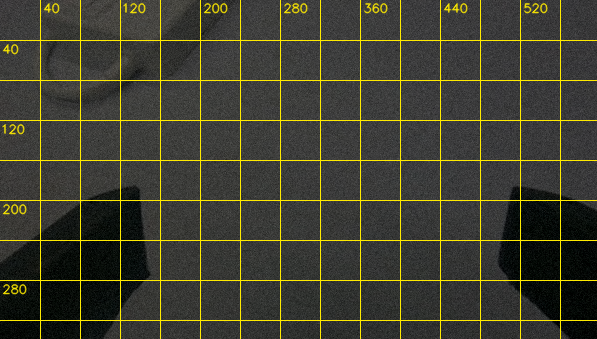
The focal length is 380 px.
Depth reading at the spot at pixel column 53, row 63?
Close to 22.8 cm.
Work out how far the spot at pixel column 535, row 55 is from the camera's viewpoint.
It's roughly 21.7 cm from the lens.
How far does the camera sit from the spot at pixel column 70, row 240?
Maybe 6.6 cm.
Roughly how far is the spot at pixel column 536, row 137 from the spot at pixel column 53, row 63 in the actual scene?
I get 27.3 cm.
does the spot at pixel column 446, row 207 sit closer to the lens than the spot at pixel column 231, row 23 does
Yes
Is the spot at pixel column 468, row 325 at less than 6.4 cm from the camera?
No
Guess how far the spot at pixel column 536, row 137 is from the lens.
It's 18.5 cm away.
